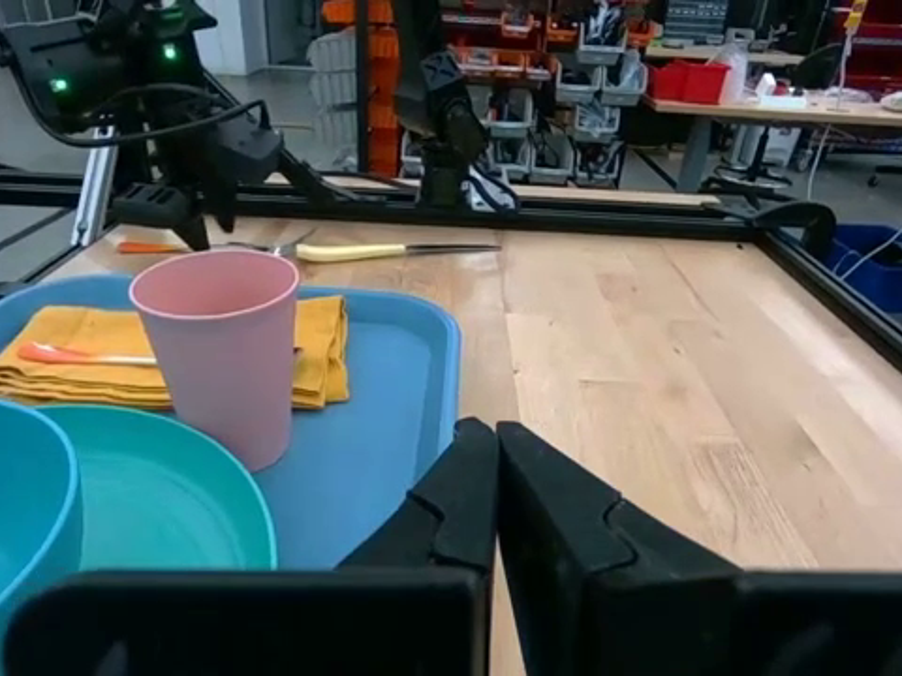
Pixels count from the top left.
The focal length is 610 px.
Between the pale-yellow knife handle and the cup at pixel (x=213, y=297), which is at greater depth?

Of the two, the pale-yellow knife handle and the cup at pixel (x=213, y=297), the farther is the pale-yellow knife handle.

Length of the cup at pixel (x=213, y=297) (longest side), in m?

The longest visible dimension of the cup at pixel (x=213, y=297) is 0.10 m.

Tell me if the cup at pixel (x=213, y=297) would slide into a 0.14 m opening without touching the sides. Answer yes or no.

yes

